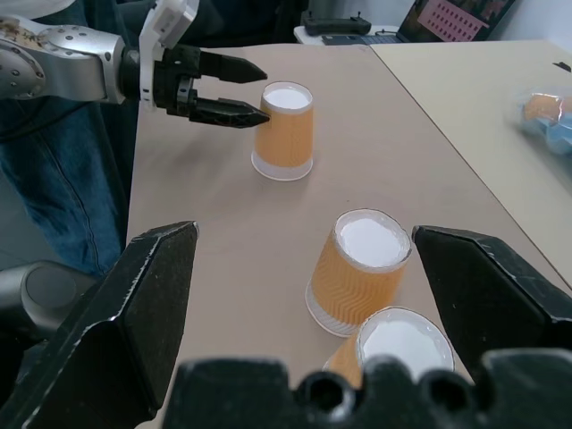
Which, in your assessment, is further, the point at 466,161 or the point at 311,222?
the point at 466,161

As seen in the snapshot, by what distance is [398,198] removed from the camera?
1.268 feet

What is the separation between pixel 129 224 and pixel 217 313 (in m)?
0.125

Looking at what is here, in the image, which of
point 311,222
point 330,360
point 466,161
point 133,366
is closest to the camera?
point 133,366

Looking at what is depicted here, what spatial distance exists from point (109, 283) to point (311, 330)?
22.9cm

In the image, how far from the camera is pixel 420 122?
503mm

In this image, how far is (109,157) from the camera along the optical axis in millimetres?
712

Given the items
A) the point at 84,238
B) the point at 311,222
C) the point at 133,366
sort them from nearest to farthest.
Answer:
the point at 133,366
the point at 311,222
the point at 84,238

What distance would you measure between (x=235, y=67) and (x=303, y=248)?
205 millimetres

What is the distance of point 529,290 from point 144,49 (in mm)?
328

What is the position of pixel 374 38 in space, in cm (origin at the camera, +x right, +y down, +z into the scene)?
(30.2, -56.7, 113.2)

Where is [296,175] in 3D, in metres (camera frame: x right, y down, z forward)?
(0.016, -0.043, 0.392)

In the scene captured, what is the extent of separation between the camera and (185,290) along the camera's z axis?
88 millimetres

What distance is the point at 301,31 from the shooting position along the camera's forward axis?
1101 millimetres

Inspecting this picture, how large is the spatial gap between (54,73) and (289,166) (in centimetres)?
23.2

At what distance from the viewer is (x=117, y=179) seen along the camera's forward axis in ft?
2.466

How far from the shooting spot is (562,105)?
46.6 centimetres

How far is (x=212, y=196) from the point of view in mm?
364

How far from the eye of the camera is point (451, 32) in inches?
35.11

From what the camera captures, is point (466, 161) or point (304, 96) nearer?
point (304, 96)

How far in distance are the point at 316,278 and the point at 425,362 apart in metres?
0.105

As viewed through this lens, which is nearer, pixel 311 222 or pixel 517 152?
pixel 311 222

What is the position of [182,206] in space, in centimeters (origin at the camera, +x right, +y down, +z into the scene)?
(-9.8, -0.7, 35.0)
